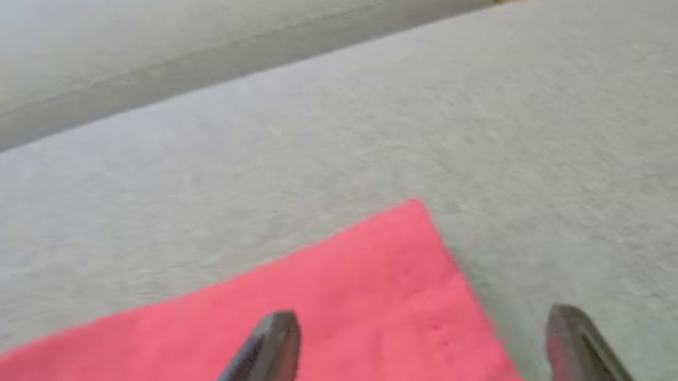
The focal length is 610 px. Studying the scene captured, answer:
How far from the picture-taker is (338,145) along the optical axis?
262mm

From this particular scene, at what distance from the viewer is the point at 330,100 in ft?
0.983

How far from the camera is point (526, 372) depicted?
6.04 inches

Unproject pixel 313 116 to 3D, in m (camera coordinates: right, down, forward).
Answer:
(-0.011, -0.033, 0.290)

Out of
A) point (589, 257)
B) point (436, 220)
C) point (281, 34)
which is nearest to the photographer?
point (589, 257)

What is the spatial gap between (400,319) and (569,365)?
2.88 inches

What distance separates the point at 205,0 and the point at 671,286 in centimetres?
43.7

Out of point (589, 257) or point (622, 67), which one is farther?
point (622, 67)

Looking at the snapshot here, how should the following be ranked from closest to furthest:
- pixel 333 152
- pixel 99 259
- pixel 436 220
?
pixel 436 220 → pixel 99 259 → pixel 333 152

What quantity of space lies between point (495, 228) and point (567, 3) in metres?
0.205

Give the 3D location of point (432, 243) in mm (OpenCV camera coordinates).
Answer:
(27, 15, 173)

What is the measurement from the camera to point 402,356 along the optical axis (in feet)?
0.488

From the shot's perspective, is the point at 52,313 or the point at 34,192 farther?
the point at 34,192

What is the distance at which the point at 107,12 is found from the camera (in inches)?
20.96

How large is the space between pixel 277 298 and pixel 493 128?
0.123m

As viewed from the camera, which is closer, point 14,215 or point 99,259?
point 99,259

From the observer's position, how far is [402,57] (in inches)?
12.87

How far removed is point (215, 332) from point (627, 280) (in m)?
0.120

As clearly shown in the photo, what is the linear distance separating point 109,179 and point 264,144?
0.070 m

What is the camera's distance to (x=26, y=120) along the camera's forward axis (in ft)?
1.623

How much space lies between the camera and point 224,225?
23.2cm

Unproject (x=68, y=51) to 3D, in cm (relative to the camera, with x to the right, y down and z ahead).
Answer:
(-20.5, -10.4, 51.2)

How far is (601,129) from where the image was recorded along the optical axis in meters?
0.233
